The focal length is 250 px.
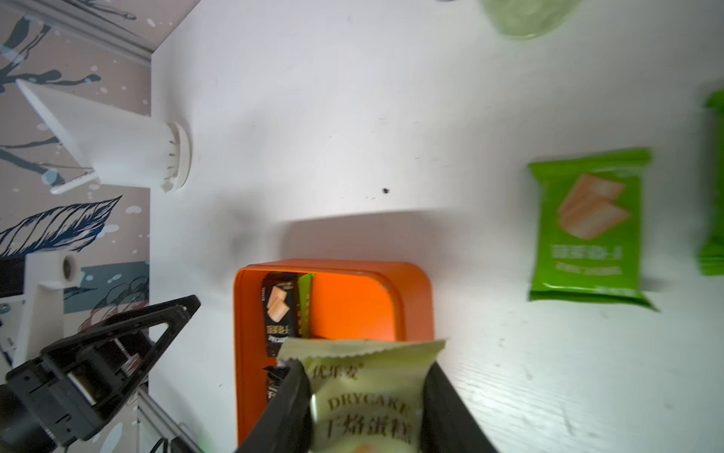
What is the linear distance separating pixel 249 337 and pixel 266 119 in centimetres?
23.7

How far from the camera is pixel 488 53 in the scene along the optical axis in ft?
0.588

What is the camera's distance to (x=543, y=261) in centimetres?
14.8

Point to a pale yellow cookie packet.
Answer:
(368, 396)

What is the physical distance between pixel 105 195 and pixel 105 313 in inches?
9.09

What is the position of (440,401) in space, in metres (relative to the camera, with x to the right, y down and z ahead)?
(0.022, 0.046, 0.071)

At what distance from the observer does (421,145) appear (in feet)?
0.673

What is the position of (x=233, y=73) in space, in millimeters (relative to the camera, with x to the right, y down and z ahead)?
(-183, -201, 362)

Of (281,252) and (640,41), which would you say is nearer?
(640,41)

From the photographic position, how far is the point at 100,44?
0.525 meters

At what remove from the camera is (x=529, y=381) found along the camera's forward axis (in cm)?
16.1

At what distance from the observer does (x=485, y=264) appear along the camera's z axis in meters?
0.178

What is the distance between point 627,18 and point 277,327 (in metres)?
0.328

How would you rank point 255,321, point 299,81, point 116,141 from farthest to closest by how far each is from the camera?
point 116,141, point 299,81, point 255,321

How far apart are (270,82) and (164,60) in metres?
0.375

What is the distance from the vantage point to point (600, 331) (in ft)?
0.469

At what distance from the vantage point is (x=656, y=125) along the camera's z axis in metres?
0.134

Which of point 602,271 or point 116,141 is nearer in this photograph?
point 602,271
